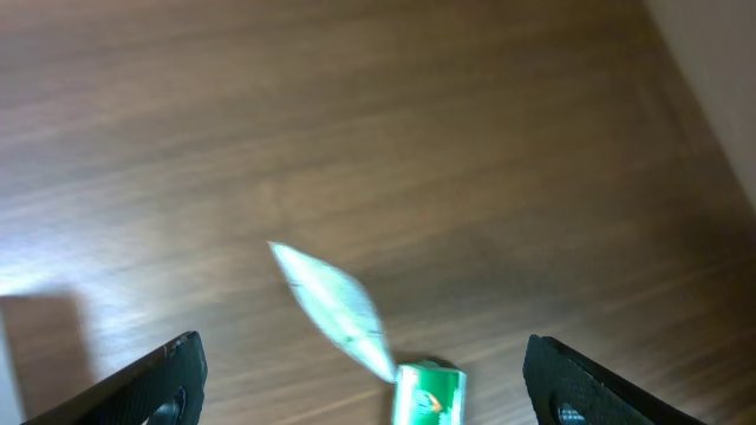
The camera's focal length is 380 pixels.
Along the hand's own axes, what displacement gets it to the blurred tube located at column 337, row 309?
left 3.6 centimeters, down 16.3 centimeters, forward 21.7 centimeters
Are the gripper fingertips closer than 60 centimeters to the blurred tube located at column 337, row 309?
yes
